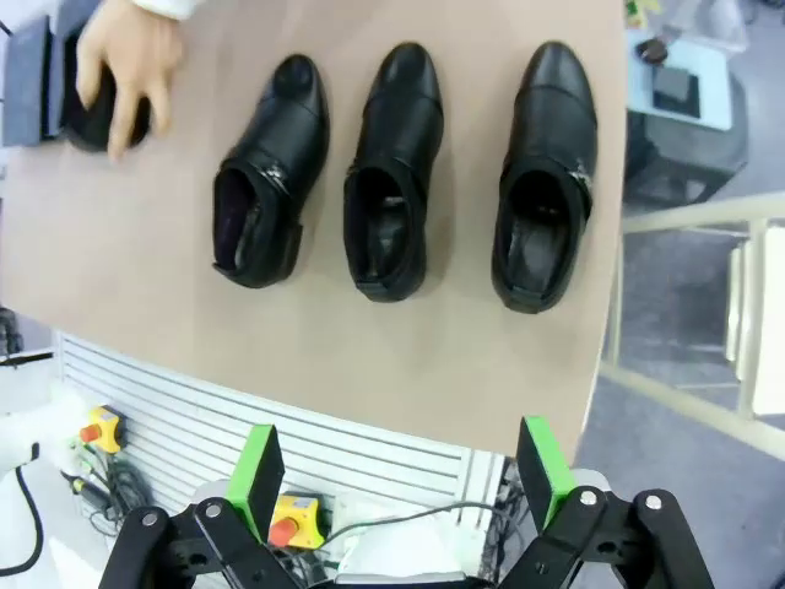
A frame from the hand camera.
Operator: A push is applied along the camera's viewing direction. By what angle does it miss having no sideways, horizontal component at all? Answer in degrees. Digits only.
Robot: 17
